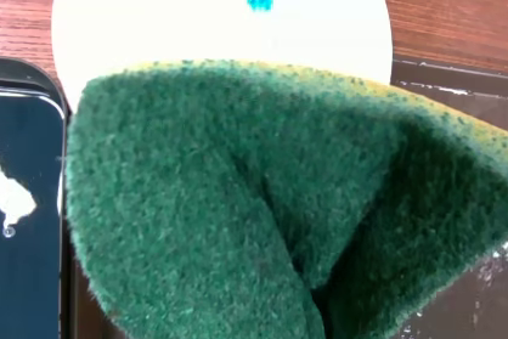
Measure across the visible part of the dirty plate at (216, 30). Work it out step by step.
Real span ≈ 18.4 cm
Edge pixels: (52, 45), (391, 45)
Span in pixels = 391 - 52 = 339 px
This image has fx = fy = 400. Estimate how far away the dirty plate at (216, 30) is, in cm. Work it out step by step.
Distance from the camera = focal length * real span / span in pixels = 400 * 18.4 / 339 = 21.7 cm
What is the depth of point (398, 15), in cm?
28.4
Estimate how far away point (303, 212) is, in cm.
7.7
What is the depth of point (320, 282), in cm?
8.0
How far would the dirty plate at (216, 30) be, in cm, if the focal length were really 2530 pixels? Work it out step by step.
Distance from the camera = focal length * real span / span in pixels = 2530 * 18.4 / 339 = 137.3 cm
